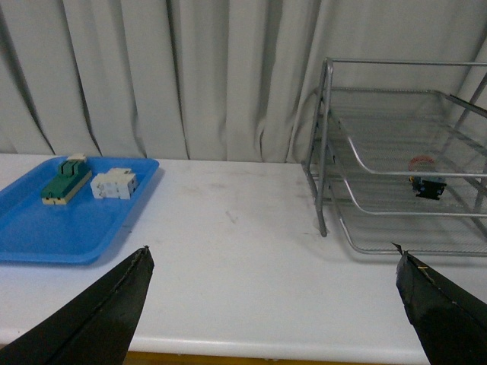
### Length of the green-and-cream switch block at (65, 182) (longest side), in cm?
about 12.5 centimetres

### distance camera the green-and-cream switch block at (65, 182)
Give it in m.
about 0.607 metres

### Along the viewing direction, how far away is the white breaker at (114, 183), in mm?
about 595 millimetres

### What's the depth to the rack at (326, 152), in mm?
about 514 millimetres

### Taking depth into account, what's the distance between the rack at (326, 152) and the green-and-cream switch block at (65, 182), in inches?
about 20.0 inches

